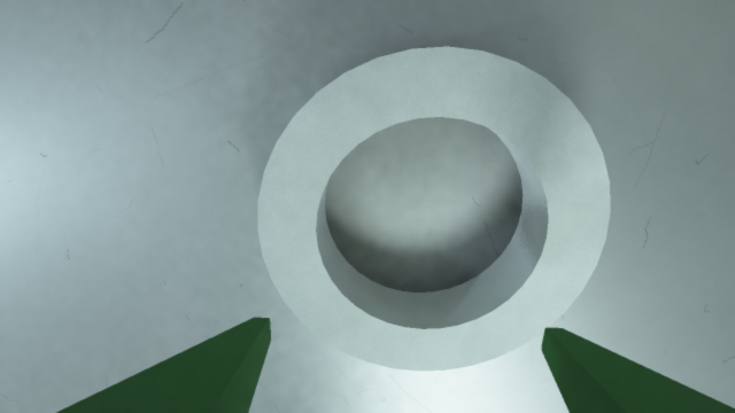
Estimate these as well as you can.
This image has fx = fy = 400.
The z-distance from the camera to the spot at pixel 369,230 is 16 centimetres.
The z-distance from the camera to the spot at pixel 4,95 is 14 centimetres.
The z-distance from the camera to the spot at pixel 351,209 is 15 centimetres.
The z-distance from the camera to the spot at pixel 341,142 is 12 centimetres.
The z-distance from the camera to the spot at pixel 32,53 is 14 centimetres.
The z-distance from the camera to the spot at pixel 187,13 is 13 centimetres.
